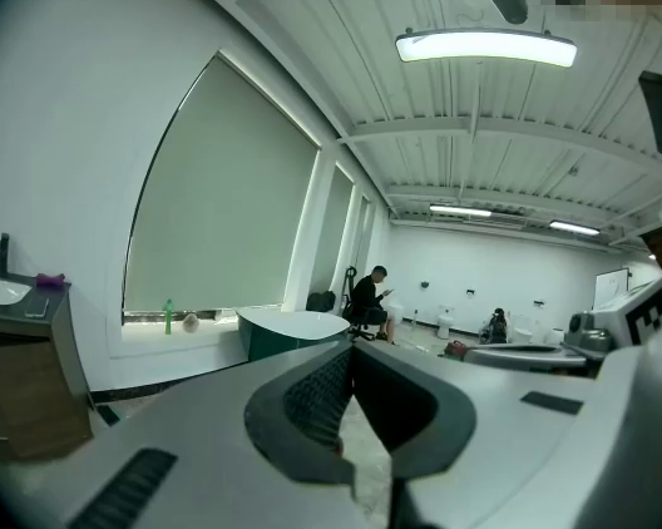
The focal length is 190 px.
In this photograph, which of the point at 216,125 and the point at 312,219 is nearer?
the point at 216,125

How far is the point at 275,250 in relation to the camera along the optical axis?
2035 millimetres

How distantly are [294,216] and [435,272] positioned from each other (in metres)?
3.996

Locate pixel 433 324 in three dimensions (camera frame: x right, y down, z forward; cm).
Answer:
(260.6, 159.6, 441.3)

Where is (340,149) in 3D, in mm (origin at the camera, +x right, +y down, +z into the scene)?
(108, -1640, 2421)

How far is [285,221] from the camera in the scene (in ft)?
6.823

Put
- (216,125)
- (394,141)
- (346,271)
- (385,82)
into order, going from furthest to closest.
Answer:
(346,271) → (394,141) → (385,82) → (216,125)

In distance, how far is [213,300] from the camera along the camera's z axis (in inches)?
60.33

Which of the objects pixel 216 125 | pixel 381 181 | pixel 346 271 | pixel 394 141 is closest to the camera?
pixel 216 125

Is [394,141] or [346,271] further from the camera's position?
[346,271]

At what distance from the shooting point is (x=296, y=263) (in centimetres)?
226.5

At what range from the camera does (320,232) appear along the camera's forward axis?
2425 mm

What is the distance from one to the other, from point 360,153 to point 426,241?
10.637ft

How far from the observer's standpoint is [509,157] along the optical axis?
5.608 ft

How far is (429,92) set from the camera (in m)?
1.309

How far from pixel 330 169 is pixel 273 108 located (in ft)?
3.403

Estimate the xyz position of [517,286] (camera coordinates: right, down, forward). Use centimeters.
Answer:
(455.3, 65.6, 341.7)

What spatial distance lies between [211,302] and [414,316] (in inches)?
179.87

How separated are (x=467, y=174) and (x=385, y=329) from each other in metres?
2.845

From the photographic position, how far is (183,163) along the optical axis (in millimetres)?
1085

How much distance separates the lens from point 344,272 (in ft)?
10.756

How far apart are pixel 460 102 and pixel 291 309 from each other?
3.008m

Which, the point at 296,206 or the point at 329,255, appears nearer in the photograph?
the point at 296,206
